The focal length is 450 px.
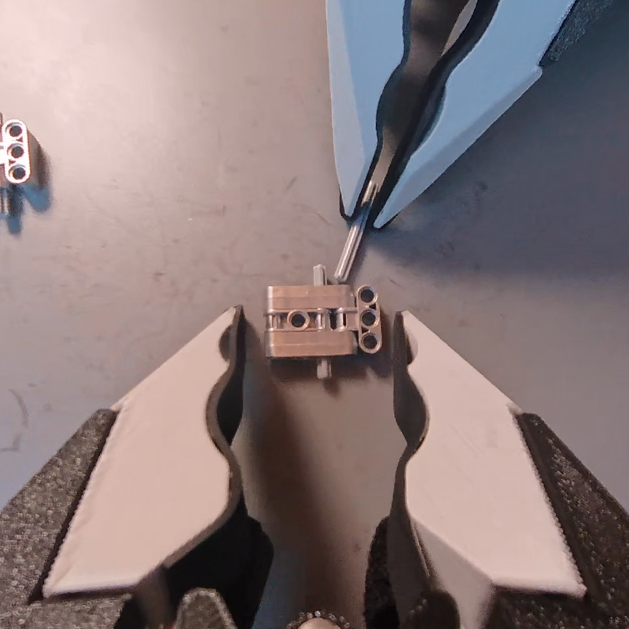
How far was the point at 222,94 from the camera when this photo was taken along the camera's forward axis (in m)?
0.18

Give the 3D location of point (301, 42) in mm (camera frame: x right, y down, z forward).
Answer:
(-5, -104, 187)

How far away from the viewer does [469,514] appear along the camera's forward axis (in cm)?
6.8

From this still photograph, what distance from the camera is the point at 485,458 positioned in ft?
0.26

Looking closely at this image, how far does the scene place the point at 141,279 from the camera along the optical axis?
0.16m

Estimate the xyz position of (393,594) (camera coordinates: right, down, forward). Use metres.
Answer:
(0.025, 0.087, 0.128)

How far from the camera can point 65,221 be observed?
16.3cm

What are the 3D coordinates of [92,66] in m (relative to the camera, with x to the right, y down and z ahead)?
(-0.082, -0.090, 0.181)

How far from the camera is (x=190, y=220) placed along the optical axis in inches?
6.51

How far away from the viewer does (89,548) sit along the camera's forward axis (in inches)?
2.52

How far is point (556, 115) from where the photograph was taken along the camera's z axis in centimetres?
18.3

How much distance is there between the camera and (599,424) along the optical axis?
0.15 meters
